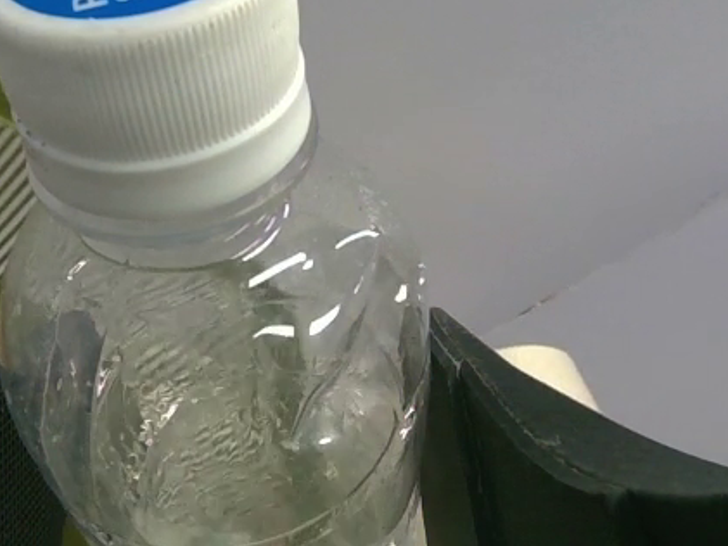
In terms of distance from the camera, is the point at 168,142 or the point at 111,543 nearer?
the point at 168,142

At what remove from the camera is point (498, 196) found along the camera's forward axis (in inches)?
27.36

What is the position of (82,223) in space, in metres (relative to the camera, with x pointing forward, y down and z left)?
(0.082, -0.006, 0.032)

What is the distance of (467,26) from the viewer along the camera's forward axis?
45.5 cm

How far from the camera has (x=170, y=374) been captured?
0.293 ft

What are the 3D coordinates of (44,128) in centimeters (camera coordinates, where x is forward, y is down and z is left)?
(7.4, -1.5, 3.3)

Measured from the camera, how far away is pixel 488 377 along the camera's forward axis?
4.16 inches

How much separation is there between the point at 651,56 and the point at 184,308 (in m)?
0.560

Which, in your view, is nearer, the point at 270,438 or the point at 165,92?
the point at 165,92

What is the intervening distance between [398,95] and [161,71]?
43.8 cm

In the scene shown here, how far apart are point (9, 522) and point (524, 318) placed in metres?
1.030

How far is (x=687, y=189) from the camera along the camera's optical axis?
0.875m

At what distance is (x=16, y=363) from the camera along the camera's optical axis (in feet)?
0.315

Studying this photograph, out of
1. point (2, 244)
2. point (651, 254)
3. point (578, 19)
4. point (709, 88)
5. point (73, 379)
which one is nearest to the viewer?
point (73, 379)

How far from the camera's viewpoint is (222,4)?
6.9 centimetres

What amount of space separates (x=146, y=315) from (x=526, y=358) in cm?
61.8

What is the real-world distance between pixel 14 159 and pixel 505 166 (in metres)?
0.441

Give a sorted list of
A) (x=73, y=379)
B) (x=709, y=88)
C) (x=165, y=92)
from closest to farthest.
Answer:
1. (x=165, y=92)
2. (x=73, y=379)
3. (x=709, y=88)

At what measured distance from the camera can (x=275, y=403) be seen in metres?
0.094

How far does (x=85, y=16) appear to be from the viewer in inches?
2.64

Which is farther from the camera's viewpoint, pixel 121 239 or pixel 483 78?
pixel 483 78

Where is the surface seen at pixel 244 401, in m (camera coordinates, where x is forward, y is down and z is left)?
(0.092, 0.016, 0.015)
